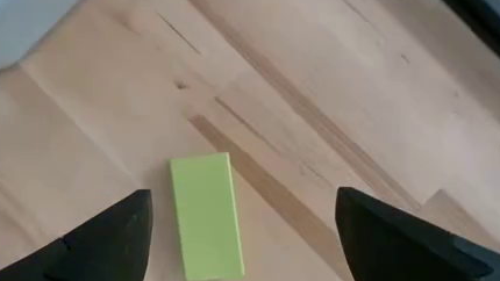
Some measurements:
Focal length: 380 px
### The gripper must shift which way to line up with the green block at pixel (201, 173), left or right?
Should be left.

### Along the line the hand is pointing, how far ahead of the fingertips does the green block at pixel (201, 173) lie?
7.1 cm ahead.

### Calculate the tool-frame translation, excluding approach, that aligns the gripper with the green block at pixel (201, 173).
It's 1.6 cm left and 2.5 cm down.

